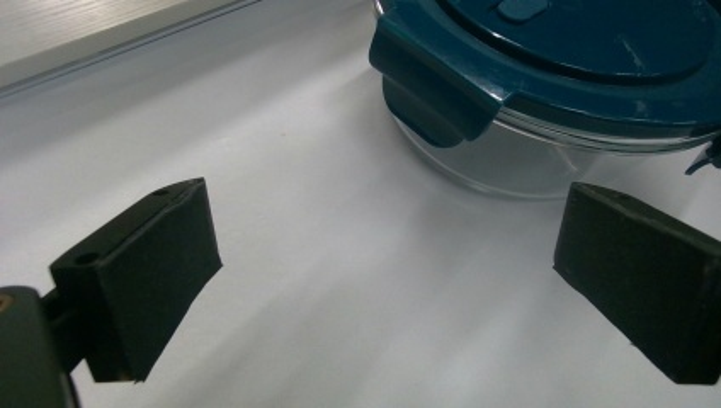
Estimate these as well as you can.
The lid clasp at [434, 94] and the spot at pixel [133, 118]: which one is nearer to the camera? Answer: The lid clasp at [434, 94]
Looking at this photo, would you say the spot at pixel [527, 182] is nearer to the camera than the spot at pixel [524, 332]? Answer: No
Seen from the camera, which is farther off, the spot at pixel [505, 90] or the spot at pixel [216, 106]? Answer: The spot at pixel [216, 106]
What's the camera's distance to the spot at pixel [512, 269]? Answer: 14.9 centimetres
depth of the spot at pixel [150, 135] Answer: 16.7 centimetres
